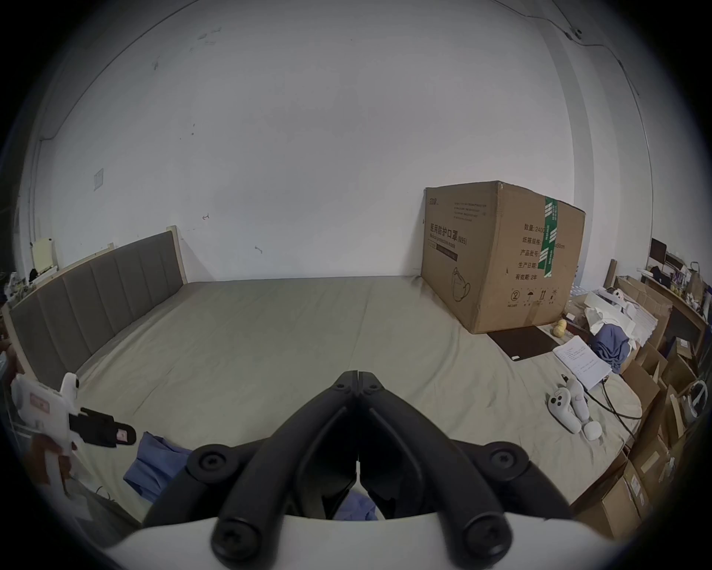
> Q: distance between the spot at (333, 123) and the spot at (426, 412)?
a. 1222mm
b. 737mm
a
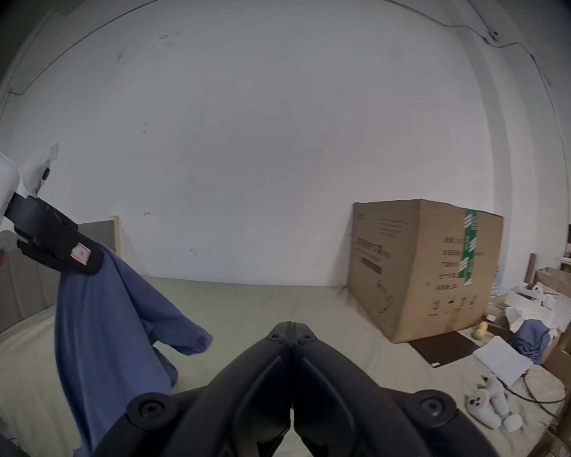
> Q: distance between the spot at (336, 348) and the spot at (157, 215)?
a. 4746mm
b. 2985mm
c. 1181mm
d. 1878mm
c
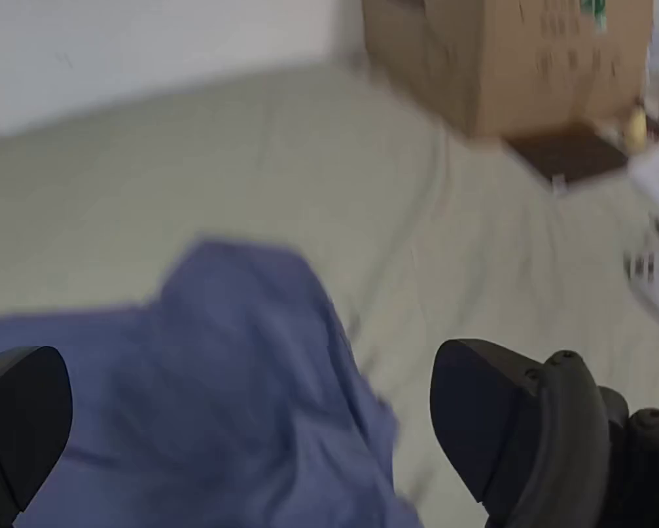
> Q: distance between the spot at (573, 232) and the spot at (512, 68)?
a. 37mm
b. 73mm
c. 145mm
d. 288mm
d
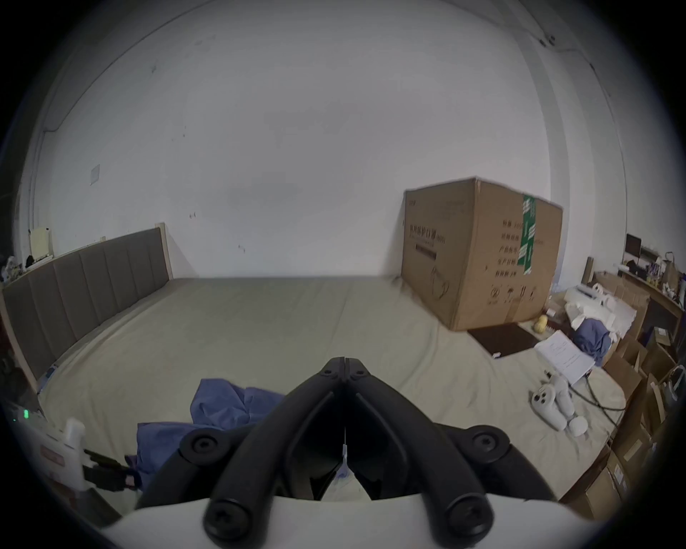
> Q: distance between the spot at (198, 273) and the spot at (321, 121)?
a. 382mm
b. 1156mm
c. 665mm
b
